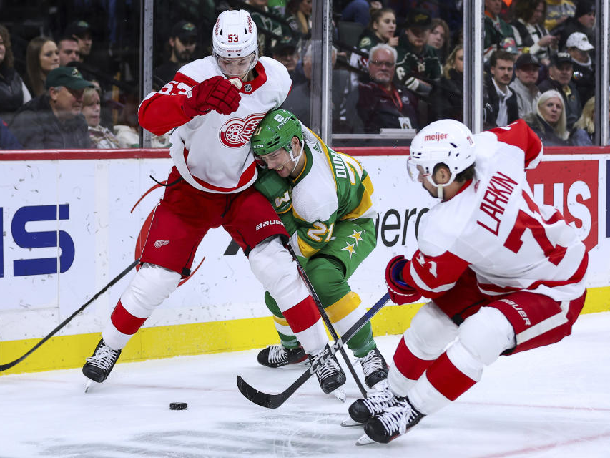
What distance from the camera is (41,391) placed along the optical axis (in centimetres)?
713

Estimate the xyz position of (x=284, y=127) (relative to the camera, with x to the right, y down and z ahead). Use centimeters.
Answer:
(-7, -34, 674)

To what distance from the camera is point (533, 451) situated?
17.9 feet

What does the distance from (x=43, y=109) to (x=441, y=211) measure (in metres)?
3.37

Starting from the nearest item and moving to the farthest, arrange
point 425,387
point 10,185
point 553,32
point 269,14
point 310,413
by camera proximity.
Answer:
1. point 425,387
2. point 310,413
3. point 10,185
4. point 269,14
5. point 553,32

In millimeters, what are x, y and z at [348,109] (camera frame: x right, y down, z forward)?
(221, -605, 10124)

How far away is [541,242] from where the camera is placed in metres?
5.52

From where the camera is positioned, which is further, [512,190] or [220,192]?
[220,192]

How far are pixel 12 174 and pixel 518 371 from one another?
2.10m

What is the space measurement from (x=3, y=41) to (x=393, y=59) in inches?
116

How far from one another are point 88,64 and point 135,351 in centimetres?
130

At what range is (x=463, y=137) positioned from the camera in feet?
17.9

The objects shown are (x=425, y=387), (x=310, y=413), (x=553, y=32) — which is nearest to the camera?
(x=425, y=387)

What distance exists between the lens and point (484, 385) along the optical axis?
23.9 feet

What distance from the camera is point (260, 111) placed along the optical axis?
6801 millimetres

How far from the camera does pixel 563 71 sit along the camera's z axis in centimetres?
1199

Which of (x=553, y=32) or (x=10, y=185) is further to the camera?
(x=553, y=32)

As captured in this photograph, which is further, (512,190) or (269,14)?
(269,14)

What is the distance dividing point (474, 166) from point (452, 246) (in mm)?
346

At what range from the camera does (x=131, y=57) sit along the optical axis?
8.85m

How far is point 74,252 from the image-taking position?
7964 millimetres

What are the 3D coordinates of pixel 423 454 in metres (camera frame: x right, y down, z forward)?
(0.32, 0.61, 5.43)

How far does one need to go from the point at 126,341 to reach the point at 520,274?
2058mm
